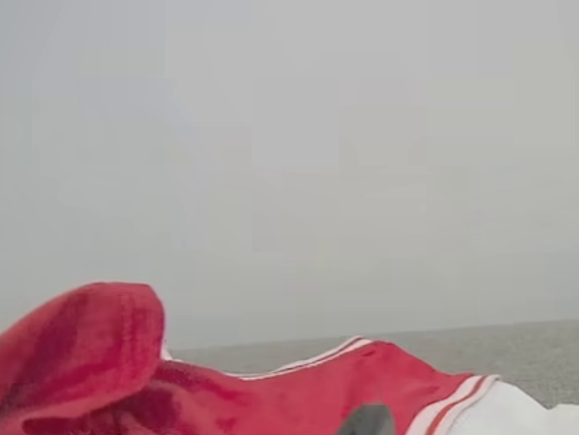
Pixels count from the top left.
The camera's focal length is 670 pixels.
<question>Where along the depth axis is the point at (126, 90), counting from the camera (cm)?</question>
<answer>~57.6 cm</answer>
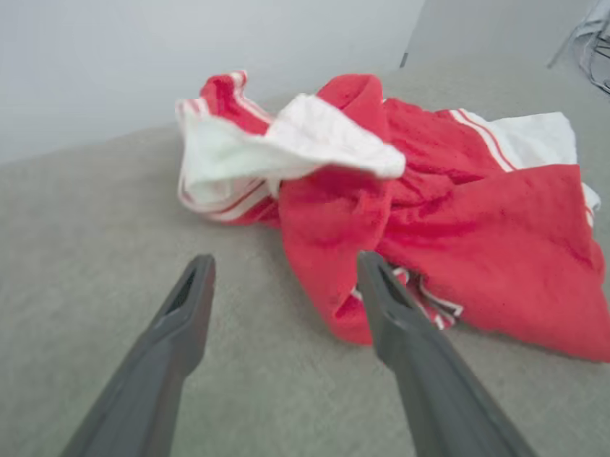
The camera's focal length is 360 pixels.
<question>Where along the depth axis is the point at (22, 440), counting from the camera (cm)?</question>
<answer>~15.2 cm</answer>
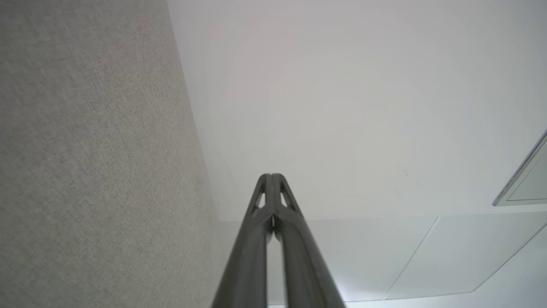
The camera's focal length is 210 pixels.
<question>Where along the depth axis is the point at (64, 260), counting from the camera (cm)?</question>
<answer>~13.7 cm</answer>
